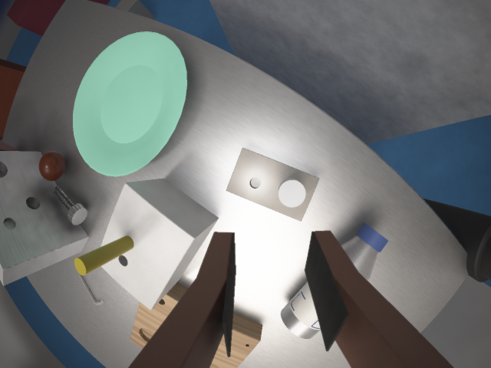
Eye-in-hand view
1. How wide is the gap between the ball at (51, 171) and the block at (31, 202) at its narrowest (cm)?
1.4 cm
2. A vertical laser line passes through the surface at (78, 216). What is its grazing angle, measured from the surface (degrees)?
1 deg
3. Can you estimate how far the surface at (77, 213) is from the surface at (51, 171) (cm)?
7.0 cm
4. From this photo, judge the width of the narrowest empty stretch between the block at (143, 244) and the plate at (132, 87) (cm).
1.6 cm
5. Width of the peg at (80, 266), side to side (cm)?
1.2 cm
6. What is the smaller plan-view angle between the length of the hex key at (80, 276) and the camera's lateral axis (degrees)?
63 deg
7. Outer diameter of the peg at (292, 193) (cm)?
2.1 cm
